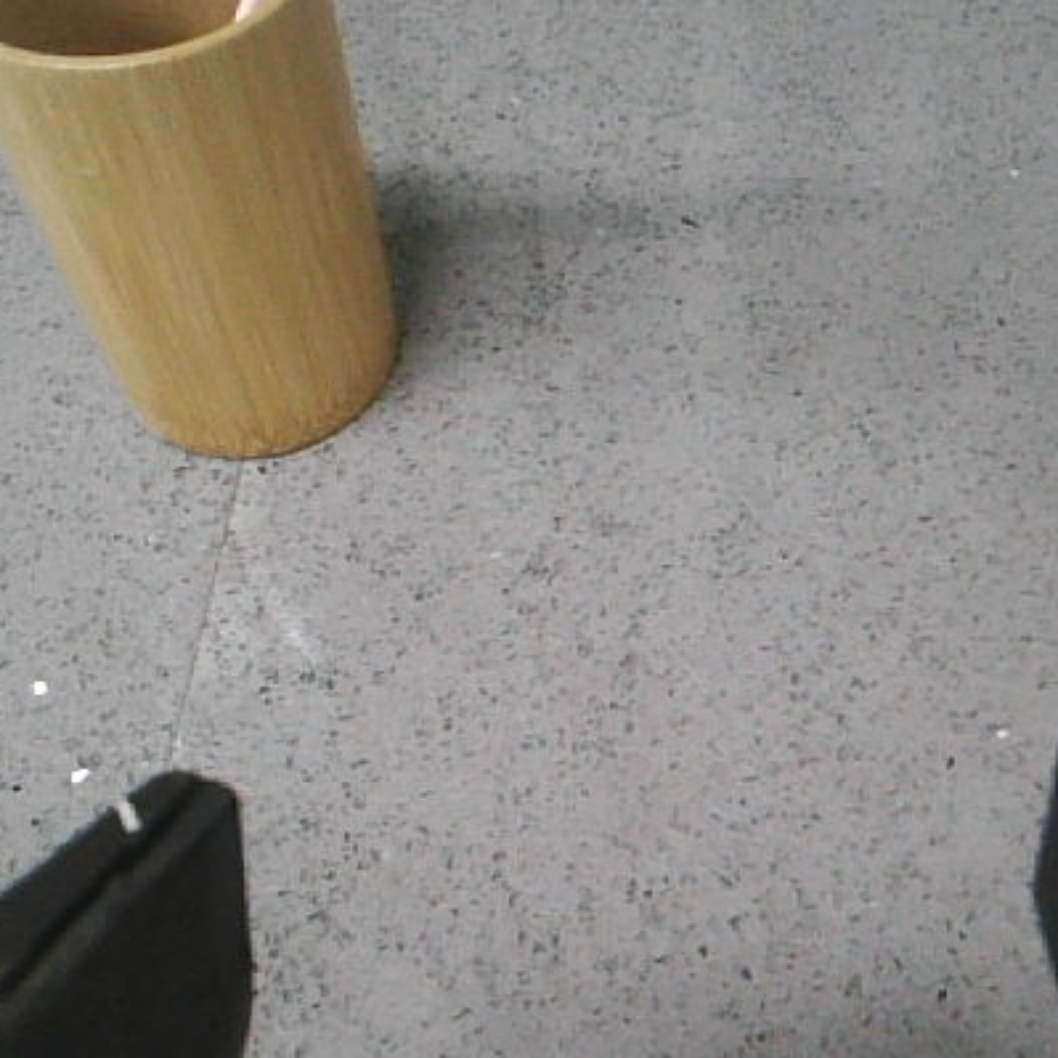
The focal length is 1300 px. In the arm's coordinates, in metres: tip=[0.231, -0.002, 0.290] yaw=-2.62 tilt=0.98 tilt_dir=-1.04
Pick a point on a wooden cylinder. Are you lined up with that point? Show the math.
Wooden cylinder: at (171, 168)
Where the gripper would land if lowered vertically: below the image
Gap right in the image ≈ -0.098 m
Gap up in the image ≈ 0.179 m
Image right, in the arm's axes = (cos(yaw), sin(yaw)) = (cos(-2.62), sin(-2.62)) = (-0.867, -0.498)
Image up, in the arm's axes = (-sin(yaw), cos(yaw)) = (0.498, -0.867)
Move = gap right × image right + gap up × image up = -0.098 × (-0.867, -0.498) + 0.179 × (0.498, -0.867) = (0.174, -0.106) m
Goal = tip + move = (0.231, -0.002) + (0.174, -0.106) = (0.405, -0.108) m
Length of the move = √(0.174² + (-0.106)²) = 0.204 m
Lined up (within 0.02 m)? 0.204 ≥ 0.02, so no
